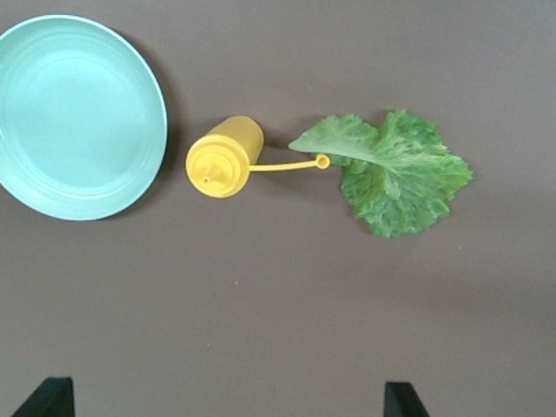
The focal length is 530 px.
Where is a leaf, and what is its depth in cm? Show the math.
Position in the image: (403, 177)
Endpoints: (342, 115), (440, 217)
Span in the image = √((440 − 342)² + (217 − 115)²) = 141 px
Physical span ≈ 14.0 cm
Distance from the camera = focal length × physical span ÷ span in the image = 530 × 14.0 ÷ 141 = 52.6 cm
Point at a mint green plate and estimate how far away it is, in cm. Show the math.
Position in the image: (68, 119)
Endpoints: (68, 15), (68, 219)
Span in the image = 219 − 15 = 204 px
Physical span ≈ 19.9 cm
Distance from the camera = focal length × physical span ÷ span in the image = 530 × 19.9 ÷ 204 = 51.7 cm
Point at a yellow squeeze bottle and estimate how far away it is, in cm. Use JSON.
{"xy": [220, 160], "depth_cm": 37.9}
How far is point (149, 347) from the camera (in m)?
0.600
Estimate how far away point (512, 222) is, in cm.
52.2
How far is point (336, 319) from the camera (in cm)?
56.8
